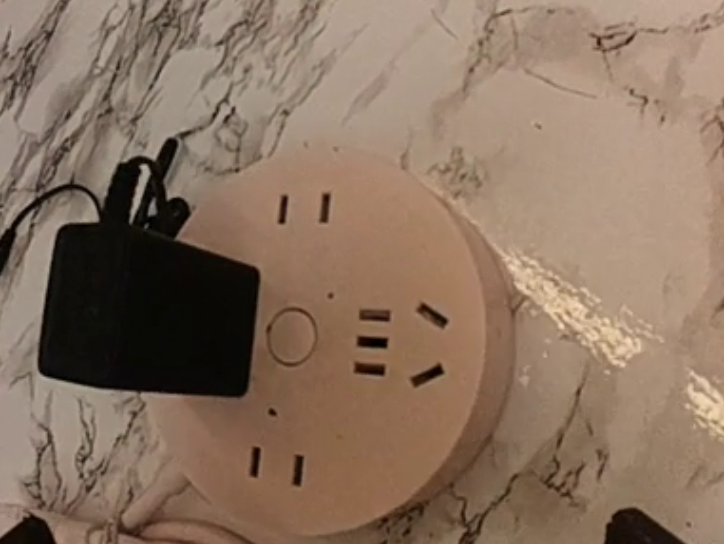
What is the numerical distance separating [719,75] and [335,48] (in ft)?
0.401

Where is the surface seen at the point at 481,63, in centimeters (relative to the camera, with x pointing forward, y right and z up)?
(18.3, 3.6, 6.1)

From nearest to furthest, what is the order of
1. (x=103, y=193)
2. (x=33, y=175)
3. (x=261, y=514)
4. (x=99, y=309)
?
1. (x=99, y=309)
2. (x=261, y=514)
3. (x=103, y=193)
4. (x=33, y=175)

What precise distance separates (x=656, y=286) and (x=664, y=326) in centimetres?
1.0

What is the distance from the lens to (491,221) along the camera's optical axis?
0.173m

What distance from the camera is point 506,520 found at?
156mm

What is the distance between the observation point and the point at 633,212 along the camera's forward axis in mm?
157

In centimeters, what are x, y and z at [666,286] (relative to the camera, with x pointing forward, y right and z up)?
(15.0, 7.7, -0.4)

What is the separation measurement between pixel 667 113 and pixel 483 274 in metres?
0.070

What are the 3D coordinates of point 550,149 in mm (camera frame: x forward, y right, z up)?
(169, 52, 33)

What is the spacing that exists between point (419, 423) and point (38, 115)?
0.240 meters

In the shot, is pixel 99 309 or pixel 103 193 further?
pixel 103 193

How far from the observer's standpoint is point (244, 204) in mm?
174

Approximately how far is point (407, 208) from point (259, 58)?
0.338 feet

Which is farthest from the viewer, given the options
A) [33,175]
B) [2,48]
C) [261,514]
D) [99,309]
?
[2,48]

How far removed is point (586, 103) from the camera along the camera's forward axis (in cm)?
16.7

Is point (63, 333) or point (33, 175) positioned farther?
point (33, 175)

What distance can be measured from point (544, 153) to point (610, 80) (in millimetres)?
28

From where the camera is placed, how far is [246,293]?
15.9 centimetres

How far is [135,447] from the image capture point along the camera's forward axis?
212 mm

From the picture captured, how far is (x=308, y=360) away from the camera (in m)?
0.157

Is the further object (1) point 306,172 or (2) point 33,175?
(2) point 33,175

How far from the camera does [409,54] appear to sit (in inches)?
7.63
